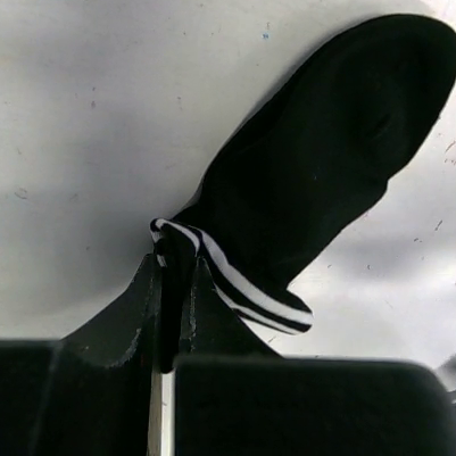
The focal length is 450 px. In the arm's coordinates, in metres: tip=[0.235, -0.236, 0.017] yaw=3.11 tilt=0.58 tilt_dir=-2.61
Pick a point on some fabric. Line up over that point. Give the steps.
Fabric: at (312, 159)
Spot straight below the gripper: (167, 248)
Offset right in the image ≈ 0.052 m
Offset up in the image ≈ 0.027 m
Image right, in the arm's axes = (cos(yaw), sin(yaw)) = (cos(3.11), sin(3.11)) = (-1.000, 0.032)
Image up, in the arm's axes = (-sin(yaw), cos(yaw)) = (-0.032, -1.000)
Move = offset right · image right + offset up · image up = 0.052 · (-1.000, 0.032) + 0.027 · (-0.032, -1.000) = (-0.053, -0.025) m
Target = tip + move = (0.235, -0.236) + (-0.053, -0.025) = (0.182, -0.261) m
Length of the move = √((-0.053)² + (-0.025)²) = 0.059 m
Already lined up (within 0.02 m)? 0.059 ≥ 0.02, so no
